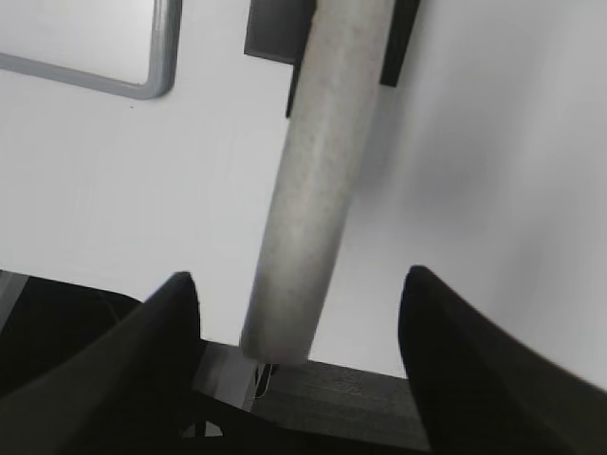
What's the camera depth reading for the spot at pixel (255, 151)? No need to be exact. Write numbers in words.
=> Twenty-six centimetres
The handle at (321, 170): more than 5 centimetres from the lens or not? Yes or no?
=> Yes
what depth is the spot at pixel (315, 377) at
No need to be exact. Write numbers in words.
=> One hundred twenty-five centimetres
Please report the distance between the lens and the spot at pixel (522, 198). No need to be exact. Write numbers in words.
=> Twenty-six centimetres
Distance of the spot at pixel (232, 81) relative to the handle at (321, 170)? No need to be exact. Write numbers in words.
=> Fifteen centimetres
